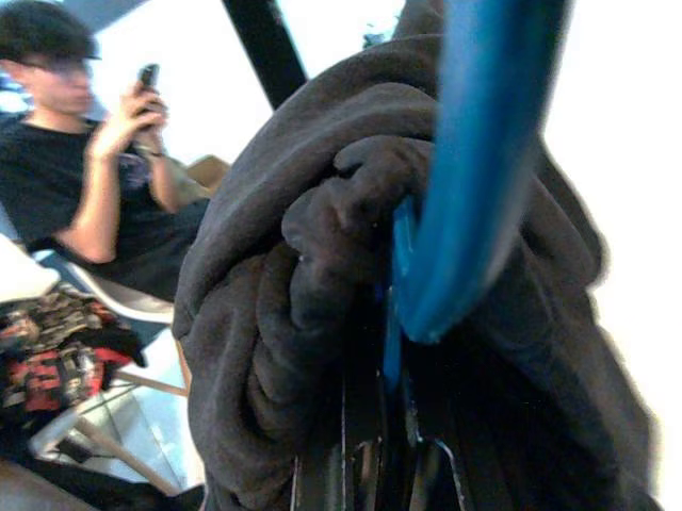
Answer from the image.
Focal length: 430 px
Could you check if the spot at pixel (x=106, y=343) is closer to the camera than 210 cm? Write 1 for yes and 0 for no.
1
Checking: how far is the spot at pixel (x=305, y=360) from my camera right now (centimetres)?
around 6.9 cm
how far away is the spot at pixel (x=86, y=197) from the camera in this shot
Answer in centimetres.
around 94.4 cm
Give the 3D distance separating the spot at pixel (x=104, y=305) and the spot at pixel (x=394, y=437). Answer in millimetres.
around 1175 mm
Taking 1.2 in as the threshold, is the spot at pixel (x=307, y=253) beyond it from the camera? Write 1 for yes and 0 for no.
1
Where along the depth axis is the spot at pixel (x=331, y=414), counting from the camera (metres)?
around 0.068 m
